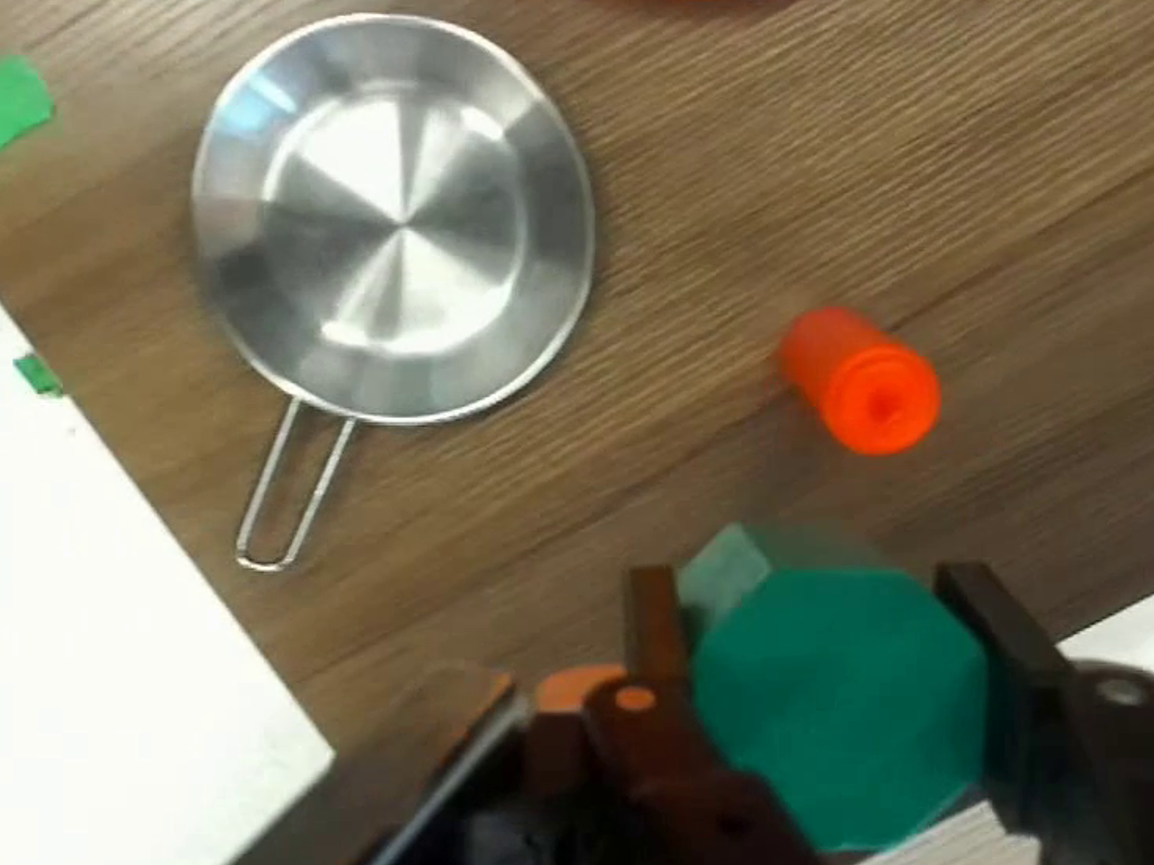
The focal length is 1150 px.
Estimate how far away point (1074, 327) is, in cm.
44.2
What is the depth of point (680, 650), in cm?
14.0
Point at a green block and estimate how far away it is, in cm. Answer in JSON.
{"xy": [836, 655], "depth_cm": 15.3}
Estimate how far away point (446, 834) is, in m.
0.11
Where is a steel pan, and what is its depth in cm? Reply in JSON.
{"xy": [388, 184], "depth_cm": 40.8}
